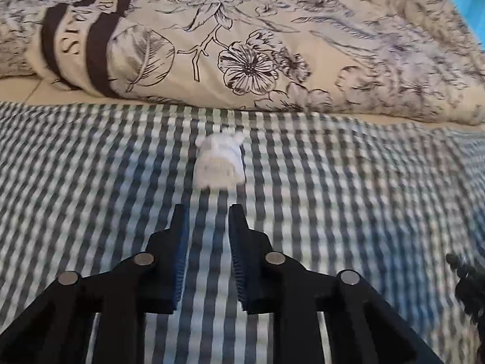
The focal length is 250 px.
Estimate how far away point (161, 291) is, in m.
0.07
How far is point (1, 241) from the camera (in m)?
0.20
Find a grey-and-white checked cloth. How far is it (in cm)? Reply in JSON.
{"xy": [54, 187], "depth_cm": 24.8}
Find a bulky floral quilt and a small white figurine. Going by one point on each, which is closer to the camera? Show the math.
Bulky floral quilt: pixel (216, 5), depth ≈ 35.4 cm
Small white figurine: pixel (218, 163), depth ≈ 23.8 cm
Compare the depths: 23.8 < 35.4
Closer to the camera: small white figurine
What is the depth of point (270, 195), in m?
0.25
